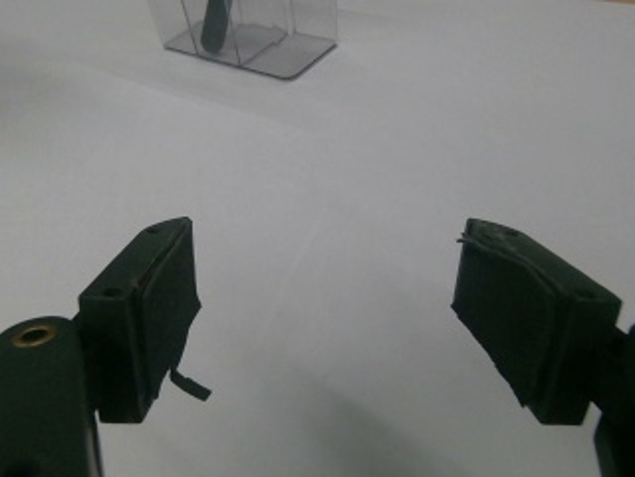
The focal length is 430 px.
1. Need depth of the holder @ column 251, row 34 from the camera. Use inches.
I'd estimate 10.2 in.
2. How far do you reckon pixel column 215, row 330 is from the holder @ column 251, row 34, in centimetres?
approx 18.8 cm
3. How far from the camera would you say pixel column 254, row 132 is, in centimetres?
The camera is 23.9 cm from pixel column 254, row 132.
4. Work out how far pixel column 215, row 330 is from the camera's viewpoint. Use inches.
The depth is 6.2 in.
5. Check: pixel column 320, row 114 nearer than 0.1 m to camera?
no
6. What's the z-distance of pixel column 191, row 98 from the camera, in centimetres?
Maybe 26.9 cm.
